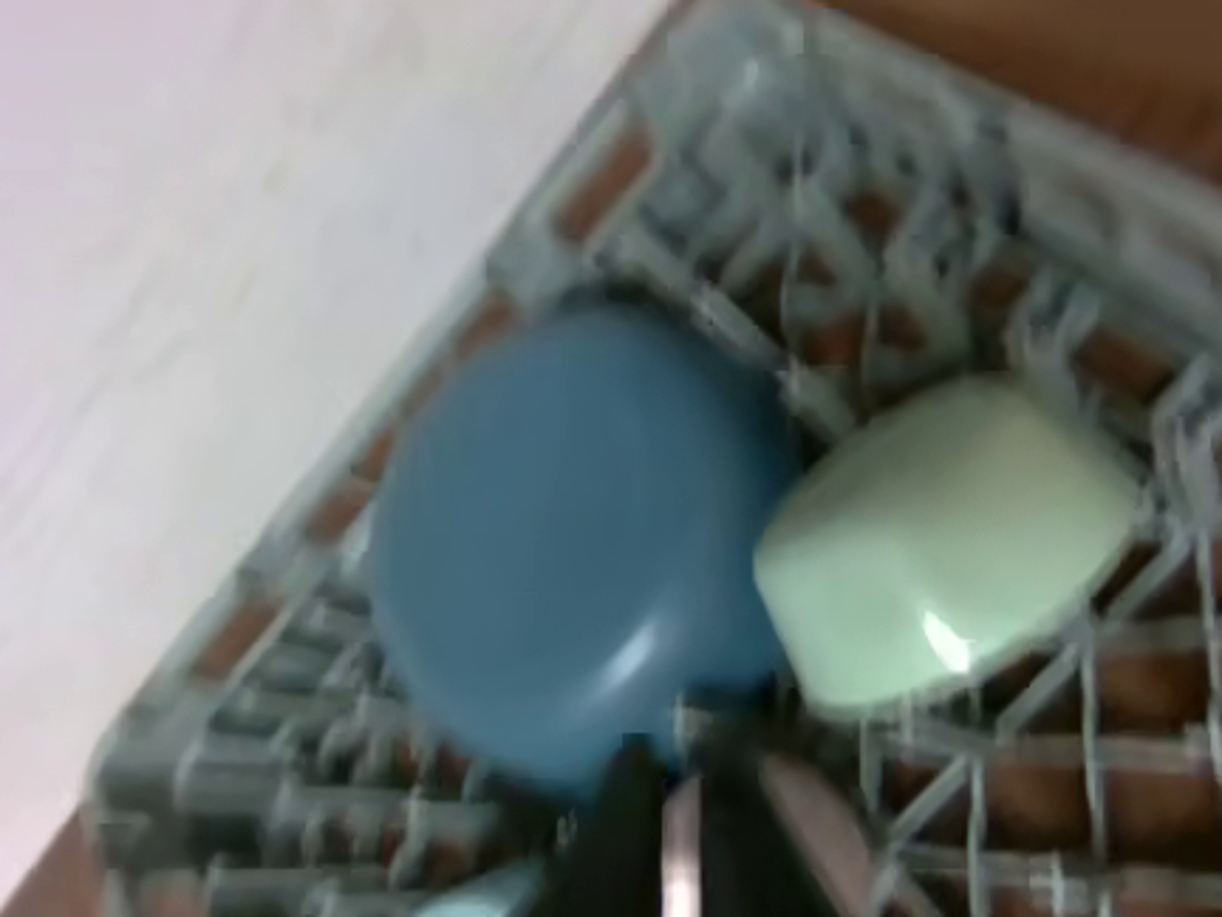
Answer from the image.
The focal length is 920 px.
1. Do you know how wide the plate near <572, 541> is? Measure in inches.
Close to 7.1 inches.
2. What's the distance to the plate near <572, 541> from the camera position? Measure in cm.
Its depth is about 32.7 centimeters.
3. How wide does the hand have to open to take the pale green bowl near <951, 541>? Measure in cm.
It measures about 11.3 centimeters.
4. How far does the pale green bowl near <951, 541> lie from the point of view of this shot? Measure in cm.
25.6 centimeters, roughly.
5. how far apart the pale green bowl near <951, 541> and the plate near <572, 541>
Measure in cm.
Just about 13.3 centimeters.
